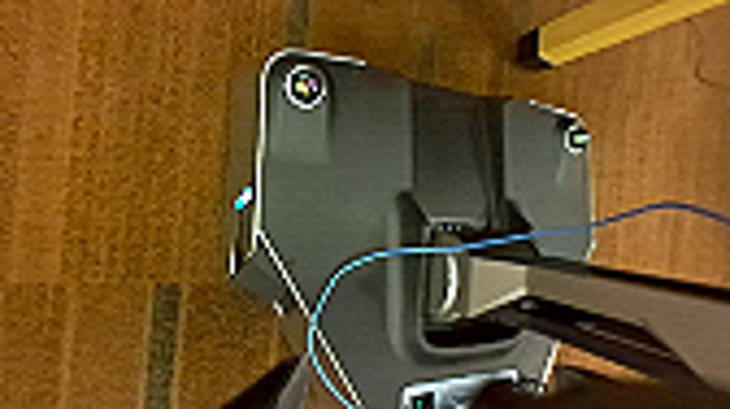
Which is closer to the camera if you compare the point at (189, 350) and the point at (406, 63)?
The point at (189, 350).
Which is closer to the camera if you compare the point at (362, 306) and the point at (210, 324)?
The point at (362, 306).
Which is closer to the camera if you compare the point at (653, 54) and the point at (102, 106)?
The point at (102, 106).
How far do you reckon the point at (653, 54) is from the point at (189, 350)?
165.4 centimetres.
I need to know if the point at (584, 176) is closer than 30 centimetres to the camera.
No.
